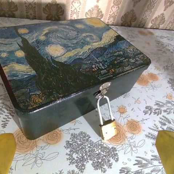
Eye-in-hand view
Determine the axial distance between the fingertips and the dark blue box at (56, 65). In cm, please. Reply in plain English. The approach depth from the fingertips to the dark blue box at (56, 65) is about 12.9 centimeters.
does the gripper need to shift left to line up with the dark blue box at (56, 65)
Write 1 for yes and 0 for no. 1
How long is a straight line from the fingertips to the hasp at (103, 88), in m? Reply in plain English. Distance from the claw tips to the hasp at (103, 88) is estimated at 0.123 meters.
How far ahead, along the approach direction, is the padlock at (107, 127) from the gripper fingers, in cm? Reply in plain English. Depth-wise, along the approach, the padlock at (107, 127) lies in front of the fingers by 10.6 centimeters.
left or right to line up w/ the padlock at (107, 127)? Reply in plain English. To center on the padlock at (107, 127), the arm must translate right.
